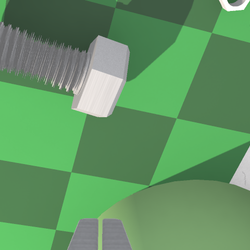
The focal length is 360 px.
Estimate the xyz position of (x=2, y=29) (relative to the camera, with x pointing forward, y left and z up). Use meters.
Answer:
(0.111, 0.039, 0.030)

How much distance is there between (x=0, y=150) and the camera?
0.489 feet

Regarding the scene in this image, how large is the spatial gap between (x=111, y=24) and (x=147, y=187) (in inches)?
3.08

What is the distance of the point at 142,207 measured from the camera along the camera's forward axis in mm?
159

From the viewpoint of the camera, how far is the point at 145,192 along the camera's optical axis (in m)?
0.166

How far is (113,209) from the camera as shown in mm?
169

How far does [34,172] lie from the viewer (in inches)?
6.16

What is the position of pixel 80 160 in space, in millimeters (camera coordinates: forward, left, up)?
(156, 20, -15)

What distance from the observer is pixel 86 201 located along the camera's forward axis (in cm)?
16.8

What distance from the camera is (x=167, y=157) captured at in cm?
16.0

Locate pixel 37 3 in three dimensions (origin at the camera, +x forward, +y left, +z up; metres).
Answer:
(0.121, 0.030, 0.042)

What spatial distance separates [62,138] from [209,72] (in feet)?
0.215

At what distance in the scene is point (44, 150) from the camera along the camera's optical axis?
15.1cm

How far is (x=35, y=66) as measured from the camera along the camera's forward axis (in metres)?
0.114
